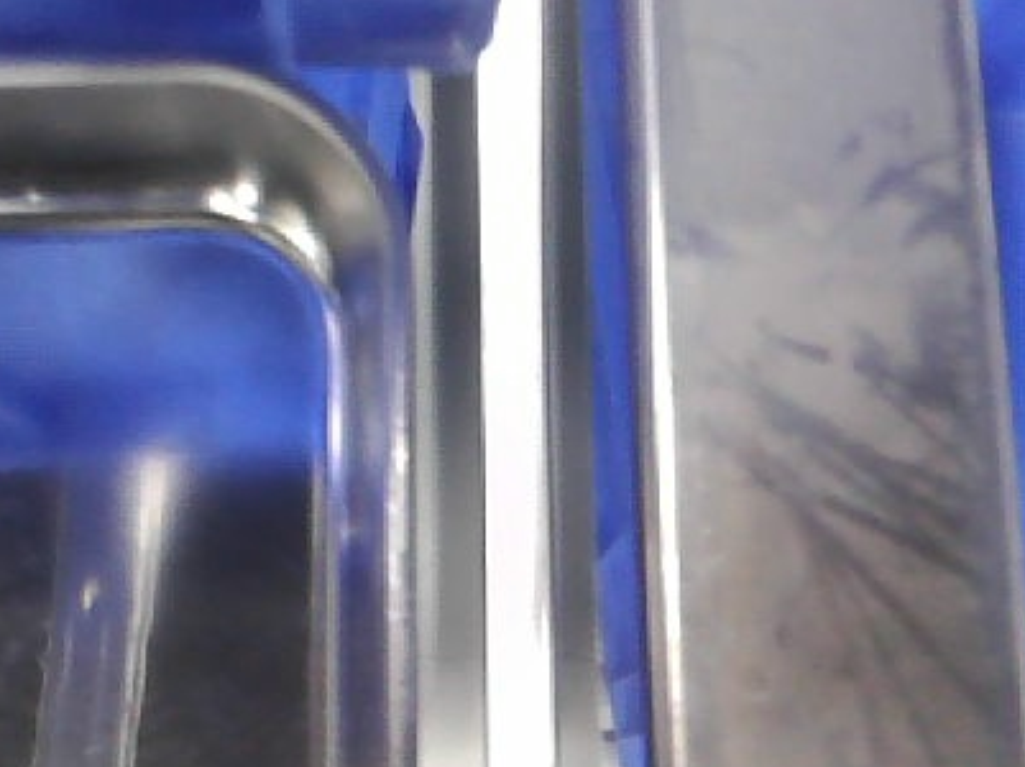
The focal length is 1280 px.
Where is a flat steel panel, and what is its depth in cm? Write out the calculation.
Pixel: (842, 599)
Opposite edges: (656, 584), (1017, 549)
Apparent size = sqrt((1017 - 656)**2 + (584 - 549)**2) = 363 px
Real size ~ 3.5 cm
Distance = focal length * real size / apparent size = 1280 * 3.5 / 363 = 12.3 cm
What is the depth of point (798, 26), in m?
0.13
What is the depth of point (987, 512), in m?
0.12
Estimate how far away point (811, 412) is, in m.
0.12
